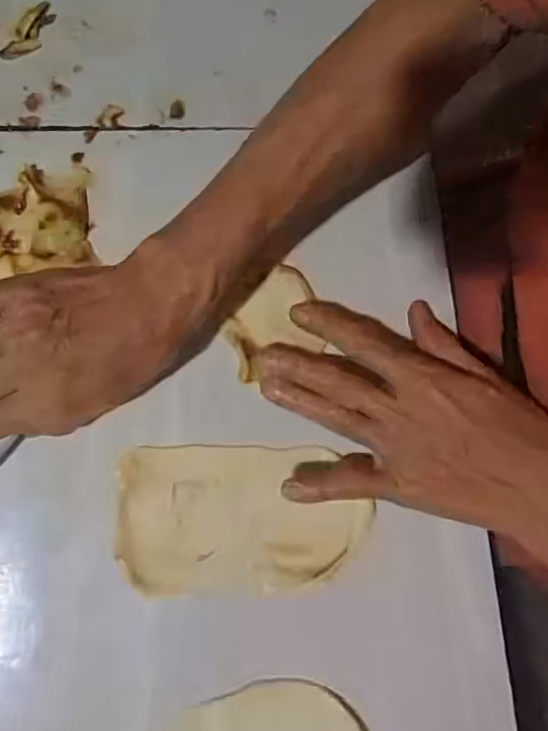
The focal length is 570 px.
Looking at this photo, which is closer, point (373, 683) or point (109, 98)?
point (109, 98)

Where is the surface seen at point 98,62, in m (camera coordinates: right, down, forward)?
(-0.130, -0.228, 0.385)

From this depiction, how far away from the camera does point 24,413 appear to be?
0.934ft

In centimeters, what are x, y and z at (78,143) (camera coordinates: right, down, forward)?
(-14.0, -16.0, 37.6)

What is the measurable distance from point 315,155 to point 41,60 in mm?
239

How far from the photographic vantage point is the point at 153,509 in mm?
348

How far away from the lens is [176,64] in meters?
0.394

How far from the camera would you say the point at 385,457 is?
340 millimetres

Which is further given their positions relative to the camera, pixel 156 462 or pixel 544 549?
pixel 156 462

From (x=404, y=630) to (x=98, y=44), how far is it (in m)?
0.474

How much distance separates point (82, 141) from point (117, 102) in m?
0.040

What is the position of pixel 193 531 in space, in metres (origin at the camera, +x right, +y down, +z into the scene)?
(-0.050, 0.094, 0.352)

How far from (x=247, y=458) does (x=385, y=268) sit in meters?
0.159

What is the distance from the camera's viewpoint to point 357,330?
13.72 inches

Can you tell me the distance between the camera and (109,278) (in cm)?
28.6

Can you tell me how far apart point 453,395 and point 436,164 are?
156 mm

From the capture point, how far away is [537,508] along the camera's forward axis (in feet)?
1.033

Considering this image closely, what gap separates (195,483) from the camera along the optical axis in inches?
14.06

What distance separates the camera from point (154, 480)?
0.352 metres

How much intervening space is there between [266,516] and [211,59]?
32.0cm

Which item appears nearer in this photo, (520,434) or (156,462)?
(520,434)

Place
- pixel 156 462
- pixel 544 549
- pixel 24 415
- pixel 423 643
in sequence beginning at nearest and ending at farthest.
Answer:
pixel 24 415 < pixel 544 549 < pixel 156 462 < pixel 423 643

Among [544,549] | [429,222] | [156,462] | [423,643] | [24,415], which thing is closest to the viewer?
[24,415]
